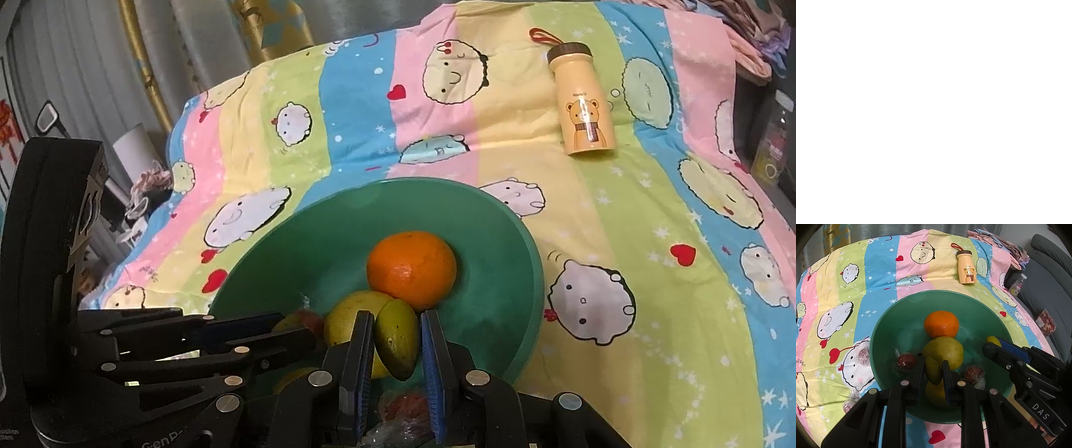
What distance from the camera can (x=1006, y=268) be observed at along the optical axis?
38.8 cm

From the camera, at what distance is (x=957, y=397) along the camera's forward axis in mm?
69

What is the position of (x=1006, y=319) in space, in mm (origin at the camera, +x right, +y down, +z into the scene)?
(236, -58, 283)

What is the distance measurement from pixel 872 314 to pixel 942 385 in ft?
0.78

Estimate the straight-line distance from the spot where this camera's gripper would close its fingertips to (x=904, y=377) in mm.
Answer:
59

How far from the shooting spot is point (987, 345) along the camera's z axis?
0.11m

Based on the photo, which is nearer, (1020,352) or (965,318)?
(1020,352)

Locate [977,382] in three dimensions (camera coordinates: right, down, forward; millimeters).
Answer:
(63, 67, 136)

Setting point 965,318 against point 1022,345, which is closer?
point 965,318

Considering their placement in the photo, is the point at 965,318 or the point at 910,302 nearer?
the point at 910,302

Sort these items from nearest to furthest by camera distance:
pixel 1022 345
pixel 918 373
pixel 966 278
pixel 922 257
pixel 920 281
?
1. pixel 918 373
2. pixel 1022 345
3. pixel 922 257
4. pixel 966 278
5. pixel 920 281

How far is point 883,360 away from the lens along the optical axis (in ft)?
0.41

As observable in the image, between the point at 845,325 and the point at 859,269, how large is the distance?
0.21m

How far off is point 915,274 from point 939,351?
1.059ft

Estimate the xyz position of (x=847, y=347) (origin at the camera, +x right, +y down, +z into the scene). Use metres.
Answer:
(-0.193, 0.024, 0.176)

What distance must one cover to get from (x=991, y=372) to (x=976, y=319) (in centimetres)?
10.5

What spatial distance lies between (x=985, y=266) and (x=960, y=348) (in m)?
0.49

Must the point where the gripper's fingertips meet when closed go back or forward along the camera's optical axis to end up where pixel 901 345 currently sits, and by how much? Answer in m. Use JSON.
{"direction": "forward", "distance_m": 0.058}

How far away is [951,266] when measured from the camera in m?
0.35

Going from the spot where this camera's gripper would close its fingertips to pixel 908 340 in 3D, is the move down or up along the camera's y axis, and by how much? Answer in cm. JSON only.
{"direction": "up", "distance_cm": 2.7}

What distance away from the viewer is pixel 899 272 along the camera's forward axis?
312mm

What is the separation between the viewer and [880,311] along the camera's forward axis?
241 millimetres

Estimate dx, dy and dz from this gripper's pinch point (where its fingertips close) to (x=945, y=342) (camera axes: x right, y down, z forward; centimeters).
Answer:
(1.5, -2.6, 1.9)

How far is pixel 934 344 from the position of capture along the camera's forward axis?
0.15 metres

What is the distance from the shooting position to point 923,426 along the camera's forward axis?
119 millimetres

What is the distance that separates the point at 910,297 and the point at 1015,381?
18.5 cm

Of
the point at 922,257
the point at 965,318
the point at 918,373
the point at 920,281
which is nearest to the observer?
the point at 918,373
